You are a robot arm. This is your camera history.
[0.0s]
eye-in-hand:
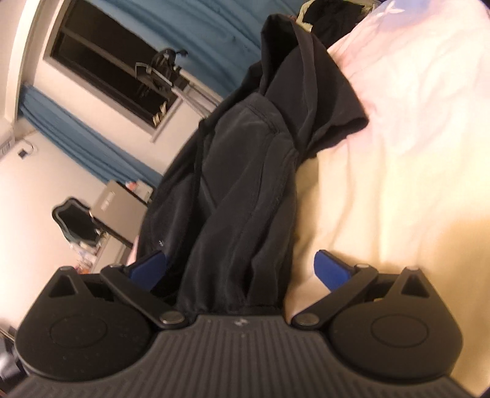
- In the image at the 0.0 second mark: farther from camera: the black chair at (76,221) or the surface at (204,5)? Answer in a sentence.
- From the camera's viewpoint, the farther of the black chair at (76,221) and the surface at (204,5) is the black chair at (76,221).
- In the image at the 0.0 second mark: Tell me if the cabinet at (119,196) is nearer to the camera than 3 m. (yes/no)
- Yes.
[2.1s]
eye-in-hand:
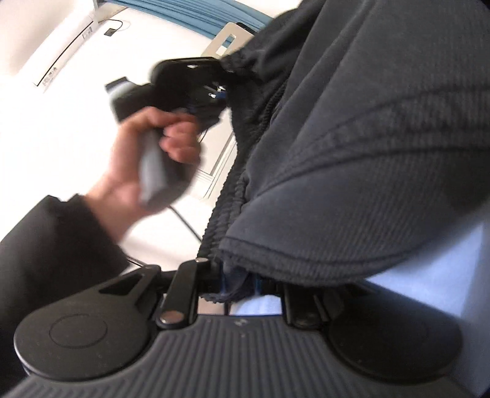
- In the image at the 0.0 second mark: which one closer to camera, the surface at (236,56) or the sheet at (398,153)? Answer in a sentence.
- Comparing the surface at (236,56) with the sheet at (398,153), the nearer to the camera is the sheet at (398,153).
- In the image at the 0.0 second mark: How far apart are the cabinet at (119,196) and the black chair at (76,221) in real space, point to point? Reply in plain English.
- Straight-line distance, the cabinet at (119,196) to the black chair at (76,221): 0.68 m.
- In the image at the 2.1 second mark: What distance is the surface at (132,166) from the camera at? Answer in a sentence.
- The surface at (132,166) is at a depth of 0.20 m.
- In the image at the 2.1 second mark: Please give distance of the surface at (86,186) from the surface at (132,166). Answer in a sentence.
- The distance separating the surface at (86,186) and the surface at (132,166) is roughly 1.40 m.
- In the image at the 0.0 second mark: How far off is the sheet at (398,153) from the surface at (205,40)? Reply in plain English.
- Straight-line distance, the surface at (205,40) to the sheet at (398,153): 1.40 m.
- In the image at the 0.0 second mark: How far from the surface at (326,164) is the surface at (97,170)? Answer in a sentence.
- The estimated distance from the surface at (326,164) to the surface at (97,170) is 2.18 m.
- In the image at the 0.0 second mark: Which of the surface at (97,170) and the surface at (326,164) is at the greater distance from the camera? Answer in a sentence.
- In terms of distance to the camera, between the surface at (97,170) and the surface at (326,164) the larger belongs to the surface at (97,170).
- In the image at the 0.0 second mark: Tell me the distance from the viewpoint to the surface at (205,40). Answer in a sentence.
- Seen from the camera, the surface at (205,40) lies at a depth of 1.14 m.
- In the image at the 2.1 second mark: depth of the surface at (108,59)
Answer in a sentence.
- The camera is separated from the surface at (108,59) by 1.29 m.
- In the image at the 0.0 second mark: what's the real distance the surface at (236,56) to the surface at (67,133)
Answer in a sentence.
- Measured in 3D, the distance from the surface at (236,56) to the surface at (67,133) is 1.64 m.
